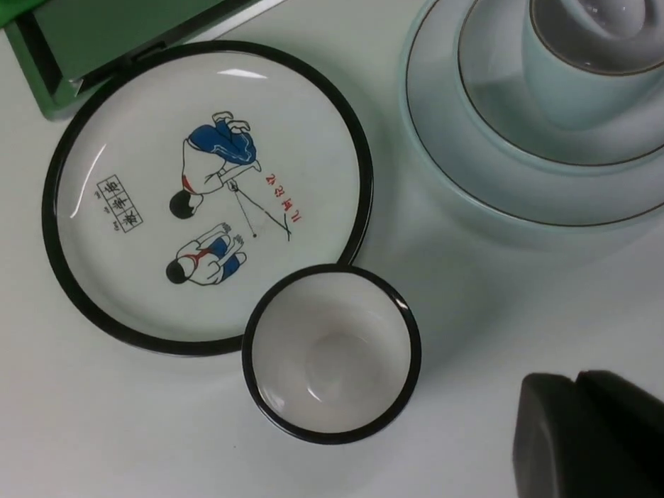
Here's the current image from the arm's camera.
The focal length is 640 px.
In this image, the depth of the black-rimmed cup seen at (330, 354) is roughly 33.2 cm.
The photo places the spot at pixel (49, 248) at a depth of 36.0 cm.
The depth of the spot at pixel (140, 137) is 39.4 cm.
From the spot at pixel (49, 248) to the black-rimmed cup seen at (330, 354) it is 17.1 cm.
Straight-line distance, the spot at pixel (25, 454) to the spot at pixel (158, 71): 23.4 cm.
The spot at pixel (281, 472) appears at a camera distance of 33.3 cm.
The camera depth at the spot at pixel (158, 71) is 39.1 cm.
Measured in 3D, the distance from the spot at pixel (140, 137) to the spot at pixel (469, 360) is 23.6 cm.
